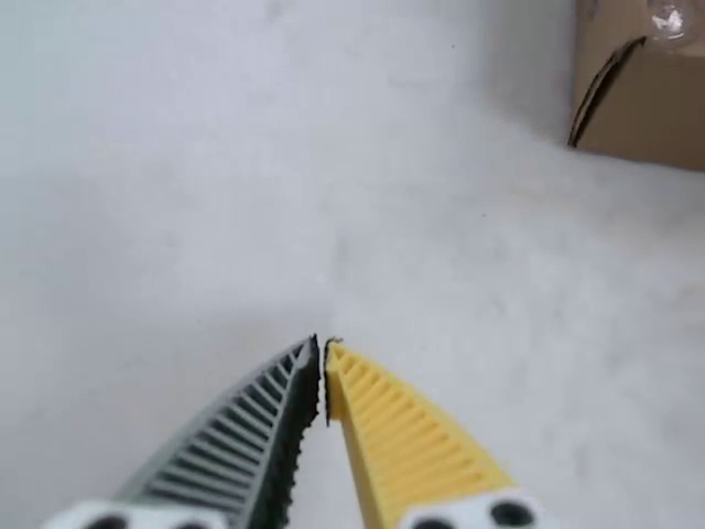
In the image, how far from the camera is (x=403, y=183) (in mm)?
181

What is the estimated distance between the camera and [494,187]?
0.581 ft

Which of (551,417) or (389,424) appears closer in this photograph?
(389,424)

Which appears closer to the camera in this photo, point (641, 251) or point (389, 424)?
point (389, 424)

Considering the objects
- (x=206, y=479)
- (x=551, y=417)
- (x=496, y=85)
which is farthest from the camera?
(x=496, y=85)

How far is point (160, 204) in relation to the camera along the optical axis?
0.186 m

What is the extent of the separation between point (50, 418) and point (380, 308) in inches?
4.46

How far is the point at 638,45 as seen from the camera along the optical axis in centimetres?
13.6

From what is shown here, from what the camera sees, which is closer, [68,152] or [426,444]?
[426,444]

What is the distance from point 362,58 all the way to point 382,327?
11.1 cm

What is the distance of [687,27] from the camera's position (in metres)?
0.137

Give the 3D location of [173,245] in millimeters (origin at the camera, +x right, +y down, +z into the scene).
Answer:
(-65, -8, 180)

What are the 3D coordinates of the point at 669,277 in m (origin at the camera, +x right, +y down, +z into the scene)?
(0.102, 0.003, 0.161)

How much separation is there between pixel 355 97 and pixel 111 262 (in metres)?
0.110

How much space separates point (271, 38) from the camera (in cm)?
21.0

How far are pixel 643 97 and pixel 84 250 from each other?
19.4cm

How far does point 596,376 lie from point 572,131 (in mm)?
84

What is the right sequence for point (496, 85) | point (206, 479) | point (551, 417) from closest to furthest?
point (206, 479)
point (551, 417)
point (496, 85)

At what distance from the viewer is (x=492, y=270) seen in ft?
0.547

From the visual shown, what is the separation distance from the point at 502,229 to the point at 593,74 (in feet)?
0.181

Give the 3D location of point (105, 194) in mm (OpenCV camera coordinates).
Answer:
(-94, -27, 190)

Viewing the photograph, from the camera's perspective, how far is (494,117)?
0.613ft

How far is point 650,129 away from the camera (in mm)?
161
